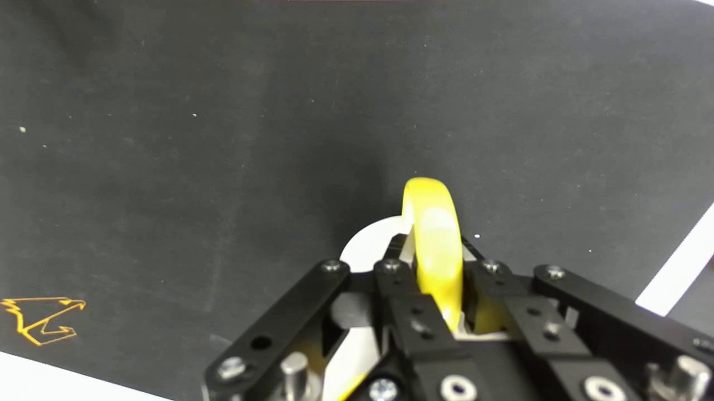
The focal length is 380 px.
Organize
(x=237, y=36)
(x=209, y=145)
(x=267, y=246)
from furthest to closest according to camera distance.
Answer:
(x=267, y=246) → (x=209, y=145) → (x=237, y=36)

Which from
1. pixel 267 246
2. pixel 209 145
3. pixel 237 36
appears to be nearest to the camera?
pixel 237 36

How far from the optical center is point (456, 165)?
21.8 centimetres

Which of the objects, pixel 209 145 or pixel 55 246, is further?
pixel 55 246

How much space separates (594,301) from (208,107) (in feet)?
0.651

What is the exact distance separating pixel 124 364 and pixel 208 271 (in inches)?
4.80

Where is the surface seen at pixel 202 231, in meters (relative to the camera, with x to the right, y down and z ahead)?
(-0.095, 0.020, 0.245)

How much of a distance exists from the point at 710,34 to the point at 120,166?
322mm

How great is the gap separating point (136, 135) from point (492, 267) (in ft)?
0.671

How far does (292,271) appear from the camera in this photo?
253 millimetres

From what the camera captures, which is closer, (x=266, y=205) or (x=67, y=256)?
(x=266, y=205)

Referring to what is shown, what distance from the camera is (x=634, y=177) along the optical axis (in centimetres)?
21.5

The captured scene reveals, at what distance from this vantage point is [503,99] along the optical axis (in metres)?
0.202

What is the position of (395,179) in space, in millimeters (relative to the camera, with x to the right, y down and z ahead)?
(26, -12, 223)

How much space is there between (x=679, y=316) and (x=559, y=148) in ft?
0.495

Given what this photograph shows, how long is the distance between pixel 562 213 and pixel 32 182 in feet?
1.064

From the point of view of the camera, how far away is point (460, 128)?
0.688 feet

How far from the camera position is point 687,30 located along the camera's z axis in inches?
7.29

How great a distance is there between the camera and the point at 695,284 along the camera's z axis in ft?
0.791

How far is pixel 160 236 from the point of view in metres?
0.248

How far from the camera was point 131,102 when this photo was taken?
0.702 ft

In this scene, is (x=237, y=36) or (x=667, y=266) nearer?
(x=237, y=36)

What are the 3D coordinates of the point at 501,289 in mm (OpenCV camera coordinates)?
(44, 27, 113)
